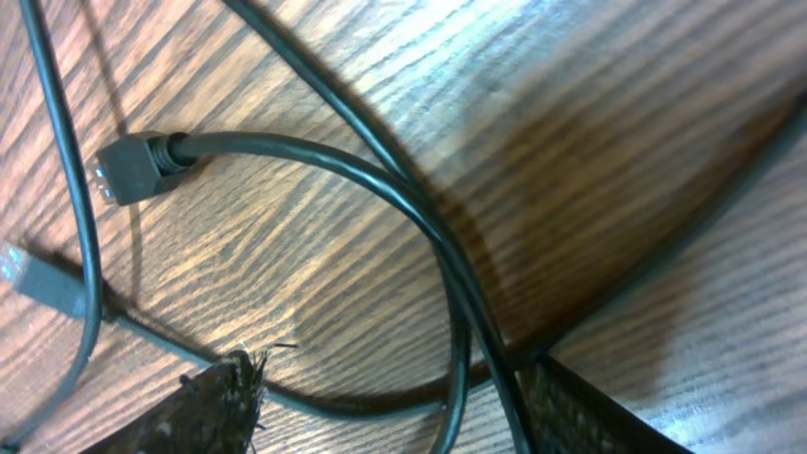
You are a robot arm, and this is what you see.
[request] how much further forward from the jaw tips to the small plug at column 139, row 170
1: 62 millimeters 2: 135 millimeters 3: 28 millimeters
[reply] 3
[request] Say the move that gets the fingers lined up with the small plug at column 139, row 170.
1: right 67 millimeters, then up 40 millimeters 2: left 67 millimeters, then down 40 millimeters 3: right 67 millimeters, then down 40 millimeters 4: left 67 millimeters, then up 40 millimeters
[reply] 4
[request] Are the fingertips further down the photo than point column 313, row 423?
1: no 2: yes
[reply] 1
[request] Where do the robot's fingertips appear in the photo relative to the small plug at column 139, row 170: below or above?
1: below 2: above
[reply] 1
